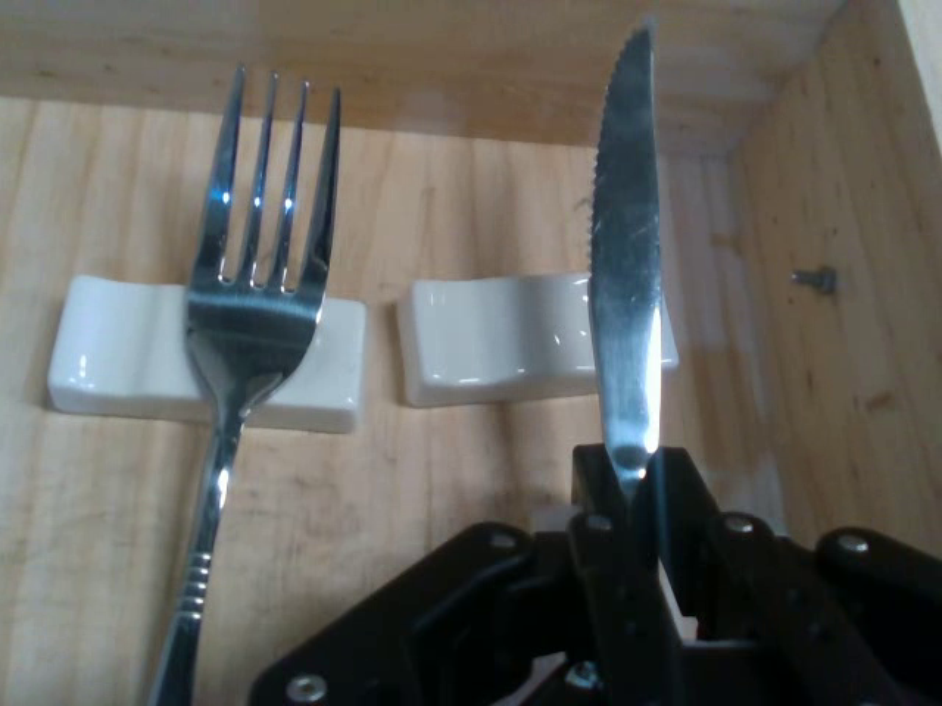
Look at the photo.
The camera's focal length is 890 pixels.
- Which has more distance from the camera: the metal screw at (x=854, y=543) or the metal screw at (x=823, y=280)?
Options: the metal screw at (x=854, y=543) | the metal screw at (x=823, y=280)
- the metal screw at (x=823, y=280)
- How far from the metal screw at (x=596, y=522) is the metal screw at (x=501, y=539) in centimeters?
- 1.5 cm
